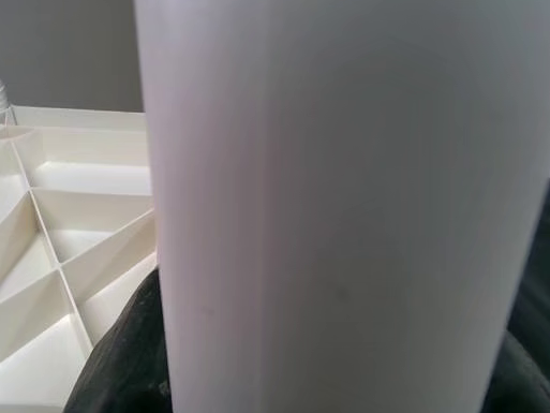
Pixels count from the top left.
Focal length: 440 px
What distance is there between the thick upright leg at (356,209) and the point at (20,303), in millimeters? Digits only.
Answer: 217
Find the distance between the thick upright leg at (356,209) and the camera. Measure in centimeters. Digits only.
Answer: 5.3
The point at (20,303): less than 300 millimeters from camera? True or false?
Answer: true
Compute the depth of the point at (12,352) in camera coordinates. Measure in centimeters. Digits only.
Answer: 20.7
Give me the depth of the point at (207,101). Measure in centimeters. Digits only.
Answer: 5.1
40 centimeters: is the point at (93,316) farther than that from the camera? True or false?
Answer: false
